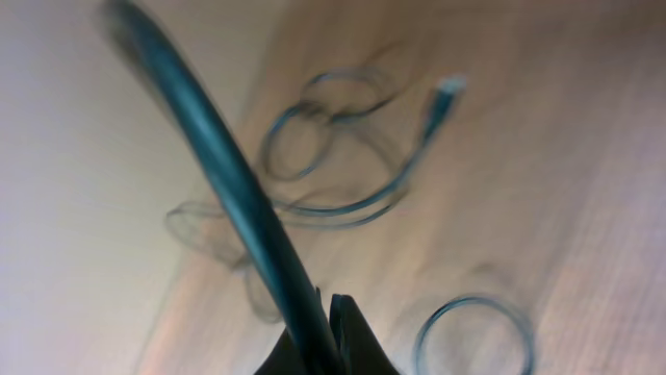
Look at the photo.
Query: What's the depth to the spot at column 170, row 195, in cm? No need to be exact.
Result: Roughly 53 centimeters.
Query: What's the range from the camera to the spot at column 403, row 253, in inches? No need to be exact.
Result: Roughly 15 inches.
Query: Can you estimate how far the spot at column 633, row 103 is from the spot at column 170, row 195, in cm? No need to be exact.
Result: Roughly 58 centimeters.
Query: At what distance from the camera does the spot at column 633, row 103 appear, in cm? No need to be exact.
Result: Roughly 30 centimeters.
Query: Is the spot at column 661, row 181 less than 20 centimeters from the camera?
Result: No.
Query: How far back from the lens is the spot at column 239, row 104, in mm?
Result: Roughly 568 millimeters.
